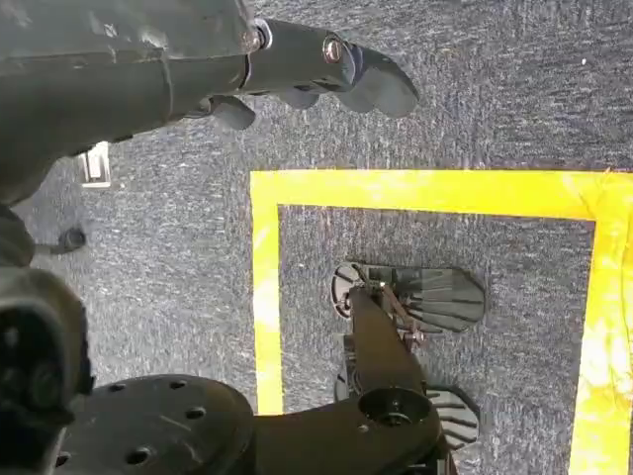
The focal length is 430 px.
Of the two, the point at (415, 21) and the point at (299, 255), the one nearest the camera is the point at (415, 21).
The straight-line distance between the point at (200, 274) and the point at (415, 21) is 22.1 inches.
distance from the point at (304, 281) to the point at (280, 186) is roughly 6.3 inches
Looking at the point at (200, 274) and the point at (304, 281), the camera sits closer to the point at (304, 281).
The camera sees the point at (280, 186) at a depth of 27.2 inches.
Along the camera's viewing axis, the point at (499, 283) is 21.7 inches out.
